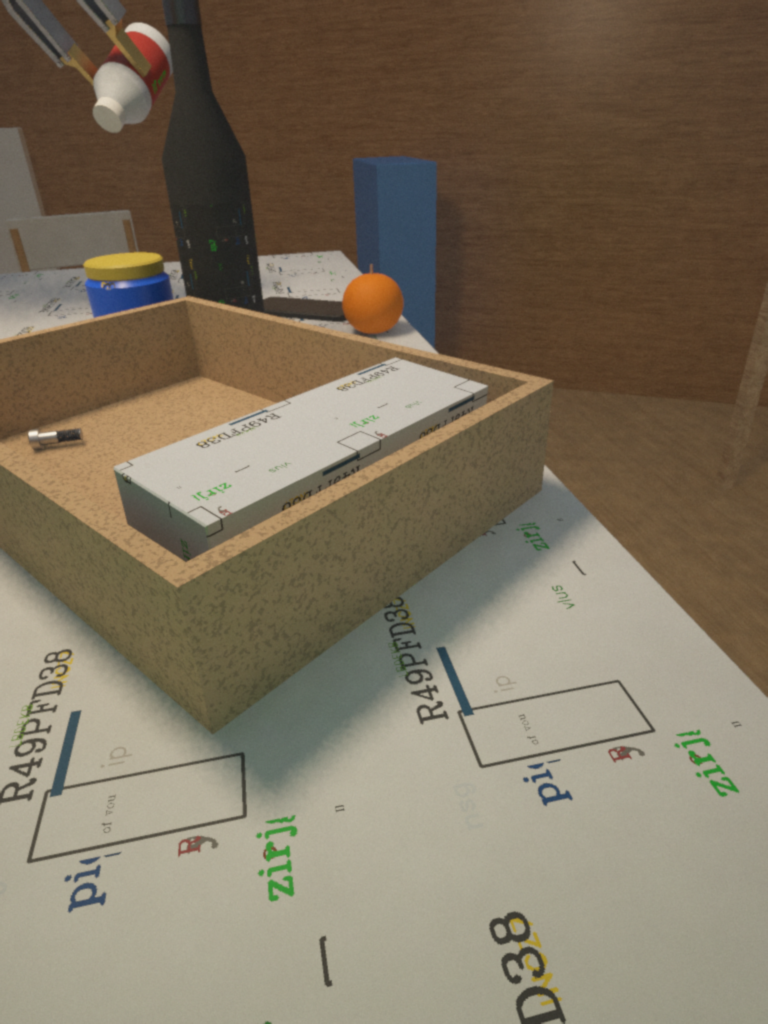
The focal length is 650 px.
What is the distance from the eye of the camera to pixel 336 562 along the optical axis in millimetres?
289

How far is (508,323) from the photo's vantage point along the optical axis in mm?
3009

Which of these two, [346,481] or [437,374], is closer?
[346,481]

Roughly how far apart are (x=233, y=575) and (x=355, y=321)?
54.0 centimetres

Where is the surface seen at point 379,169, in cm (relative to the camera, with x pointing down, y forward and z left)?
(-114.1, 217.5, 1.5)

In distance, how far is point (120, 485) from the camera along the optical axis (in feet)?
0.991

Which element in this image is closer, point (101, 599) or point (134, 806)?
point (134, 806)

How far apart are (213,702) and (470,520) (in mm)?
175

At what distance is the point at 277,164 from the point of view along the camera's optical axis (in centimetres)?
300.3

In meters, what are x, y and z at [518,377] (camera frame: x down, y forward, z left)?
(-0.082, 0.396, -0.082)

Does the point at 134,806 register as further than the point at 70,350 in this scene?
No

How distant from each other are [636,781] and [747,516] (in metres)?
2.115

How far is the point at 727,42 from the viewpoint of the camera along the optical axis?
2.275 meters

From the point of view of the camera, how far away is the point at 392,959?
0.632 ft

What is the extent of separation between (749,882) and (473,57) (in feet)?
9.891

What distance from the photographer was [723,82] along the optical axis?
2332 millimetres

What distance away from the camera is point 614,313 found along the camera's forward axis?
9.299 ft
